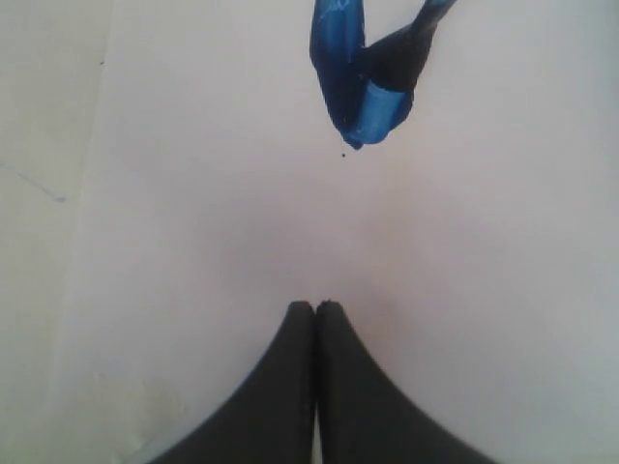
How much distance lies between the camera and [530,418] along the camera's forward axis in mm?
133

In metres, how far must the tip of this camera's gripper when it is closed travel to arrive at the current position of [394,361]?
0.027

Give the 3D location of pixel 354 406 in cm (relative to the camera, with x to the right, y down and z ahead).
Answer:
(0.7, 3.0, 7.3)

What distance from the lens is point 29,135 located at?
137mm

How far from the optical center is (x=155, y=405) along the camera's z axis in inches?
4.64

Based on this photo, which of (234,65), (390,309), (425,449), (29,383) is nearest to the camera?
(425,449)

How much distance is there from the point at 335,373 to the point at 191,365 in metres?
0.054

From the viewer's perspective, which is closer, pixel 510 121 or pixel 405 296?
pixel 405 296

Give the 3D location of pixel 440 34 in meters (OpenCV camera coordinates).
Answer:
(0.050, -0.066, 0.179)

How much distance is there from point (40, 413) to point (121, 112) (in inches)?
3.30

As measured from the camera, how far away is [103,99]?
0.145m

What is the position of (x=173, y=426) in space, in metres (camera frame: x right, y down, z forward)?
(-0.033, 0.053, 0.117)

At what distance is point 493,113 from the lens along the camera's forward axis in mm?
170

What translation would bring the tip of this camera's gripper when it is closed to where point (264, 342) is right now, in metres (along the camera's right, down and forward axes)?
(-0.013, 0.004, 0.008)

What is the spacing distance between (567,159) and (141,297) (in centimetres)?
14.6

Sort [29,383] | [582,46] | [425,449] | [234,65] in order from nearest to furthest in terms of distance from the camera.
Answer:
[425,449], [29,383], [234,65], [582,46]

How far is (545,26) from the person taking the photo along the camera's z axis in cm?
19.0

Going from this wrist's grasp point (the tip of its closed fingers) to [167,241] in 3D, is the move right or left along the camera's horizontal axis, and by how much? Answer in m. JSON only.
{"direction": "left", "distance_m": 0.041}

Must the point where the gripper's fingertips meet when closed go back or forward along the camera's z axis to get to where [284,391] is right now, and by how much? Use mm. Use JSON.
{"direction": "back", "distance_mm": 42}

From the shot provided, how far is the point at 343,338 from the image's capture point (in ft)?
0.313

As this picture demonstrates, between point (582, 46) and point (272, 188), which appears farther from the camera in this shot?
point (582, 46)

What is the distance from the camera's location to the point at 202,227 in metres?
0.136

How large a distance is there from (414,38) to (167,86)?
0.295 ft

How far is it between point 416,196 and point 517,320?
1.86 inches

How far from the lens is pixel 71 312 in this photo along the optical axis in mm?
122

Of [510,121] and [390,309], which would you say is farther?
[510,121]

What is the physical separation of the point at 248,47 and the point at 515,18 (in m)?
0.107
